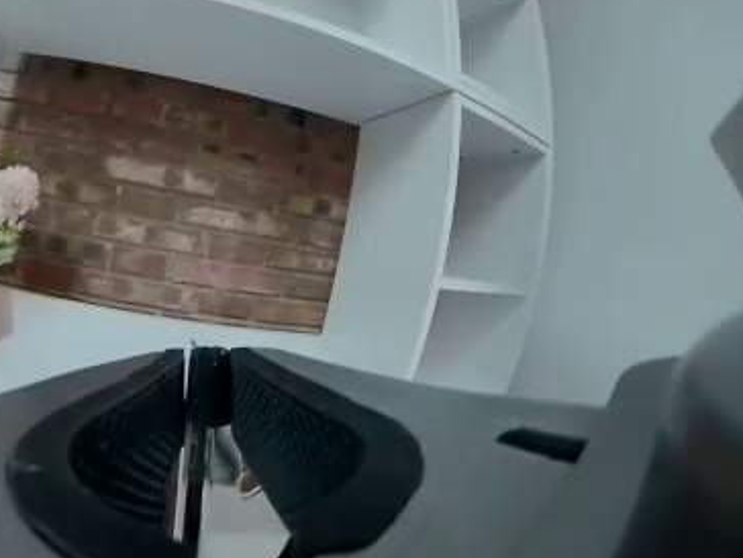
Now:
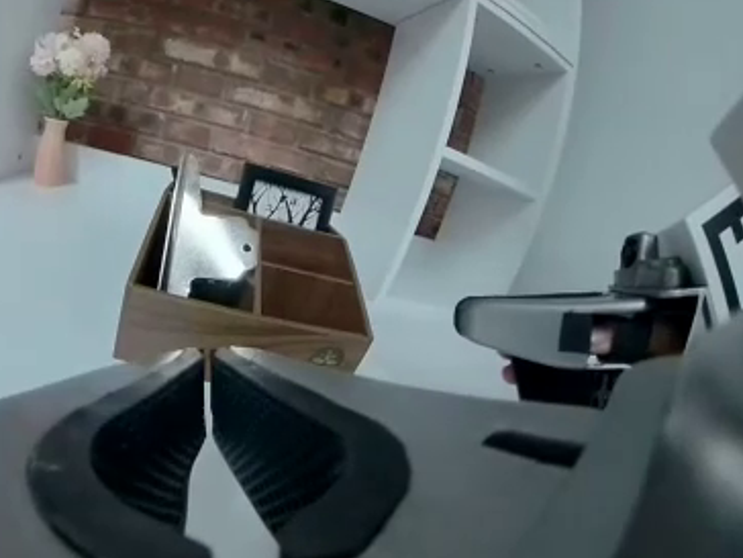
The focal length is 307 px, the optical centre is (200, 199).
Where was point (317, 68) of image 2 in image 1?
[278, 178]
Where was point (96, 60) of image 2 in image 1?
[22, 201]
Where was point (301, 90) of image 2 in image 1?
[263, 204]
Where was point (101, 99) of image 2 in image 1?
[37, 228]
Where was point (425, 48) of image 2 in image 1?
[402, 154]
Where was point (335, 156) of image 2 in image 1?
[306, 269]
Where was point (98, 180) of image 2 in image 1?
[35, 335]
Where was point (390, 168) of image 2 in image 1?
[376, 295]
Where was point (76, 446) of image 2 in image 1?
on the gripper
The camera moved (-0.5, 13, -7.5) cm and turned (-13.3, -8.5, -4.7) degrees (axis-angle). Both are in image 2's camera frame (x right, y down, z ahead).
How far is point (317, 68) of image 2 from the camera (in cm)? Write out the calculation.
Same point in image 1: (278, 178)
Lens distortion: too large to triangulate
Depth ≈ 64.2 cm
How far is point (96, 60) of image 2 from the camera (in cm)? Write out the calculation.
Same point in image 1: (22, 201)
Lens distortion: too large to triangulate
Depth ≈ 49.6 cm
